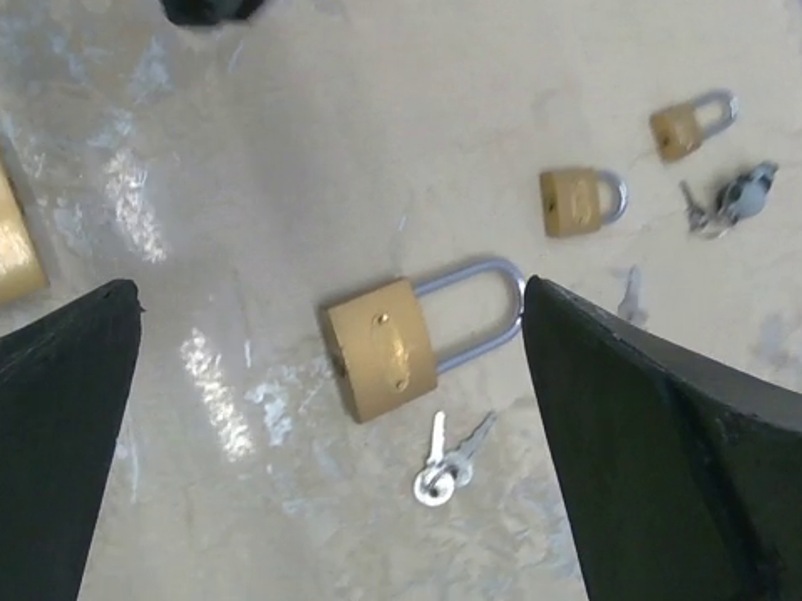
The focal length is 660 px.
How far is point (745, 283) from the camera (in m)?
0.438
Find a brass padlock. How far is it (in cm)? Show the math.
Pixel: (678, 133)
Opposite edges: (688, 101), (704, 141)
Span in pixels = sqrt((704 - 688)^2 + (141 - 101)^2) = 43 px
True span ≈ 2.7 cm
Distance = focal length * true span / span in pixels = 660 * 2.7 / 43 = 41.4 cm
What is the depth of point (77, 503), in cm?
11.3
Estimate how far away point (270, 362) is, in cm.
29.9
